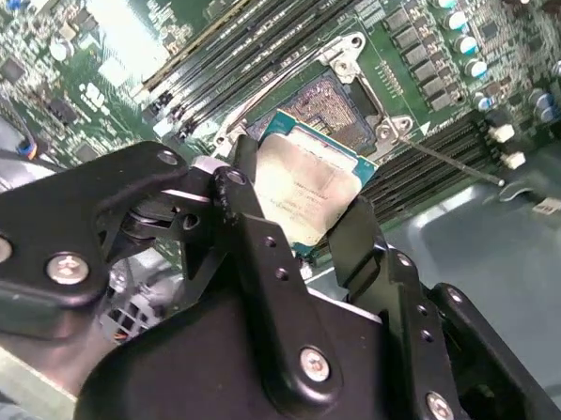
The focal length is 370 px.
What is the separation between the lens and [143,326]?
30.9 cm

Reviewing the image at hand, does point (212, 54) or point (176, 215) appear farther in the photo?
point (212, 54)

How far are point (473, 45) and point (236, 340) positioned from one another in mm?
193

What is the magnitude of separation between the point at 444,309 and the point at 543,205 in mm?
135

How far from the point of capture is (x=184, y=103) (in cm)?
21.0

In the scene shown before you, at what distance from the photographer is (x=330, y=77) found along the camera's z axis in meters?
0.201

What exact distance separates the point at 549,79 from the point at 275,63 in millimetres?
153

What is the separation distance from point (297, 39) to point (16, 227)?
0.551 feet

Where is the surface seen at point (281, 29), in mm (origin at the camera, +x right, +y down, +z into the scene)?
(0, -94, 190)

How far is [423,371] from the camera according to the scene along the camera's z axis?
0.077 m

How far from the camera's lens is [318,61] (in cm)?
19.9

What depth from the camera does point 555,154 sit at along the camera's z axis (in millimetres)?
220

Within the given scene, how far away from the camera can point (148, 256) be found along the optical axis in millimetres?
295

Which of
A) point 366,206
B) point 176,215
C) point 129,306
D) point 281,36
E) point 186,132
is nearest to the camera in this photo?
point 176,215

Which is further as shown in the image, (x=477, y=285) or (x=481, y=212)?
(x=481, y=212)

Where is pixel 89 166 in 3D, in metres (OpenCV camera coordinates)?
(-0.045, -0.010, 0.087)

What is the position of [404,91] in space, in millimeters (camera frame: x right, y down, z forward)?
(70, -67, 209)

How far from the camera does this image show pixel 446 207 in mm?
248

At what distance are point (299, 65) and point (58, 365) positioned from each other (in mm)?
182

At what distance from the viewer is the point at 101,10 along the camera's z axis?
187mm

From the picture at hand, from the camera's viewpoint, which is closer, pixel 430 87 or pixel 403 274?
pixel 403 274

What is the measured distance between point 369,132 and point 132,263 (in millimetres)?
210

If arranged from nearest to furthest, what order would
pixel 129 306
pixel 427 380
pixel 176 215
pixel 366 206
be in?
pixel 427 380 < pixel 176 215 < pixel 366 206 < pixel 129 306
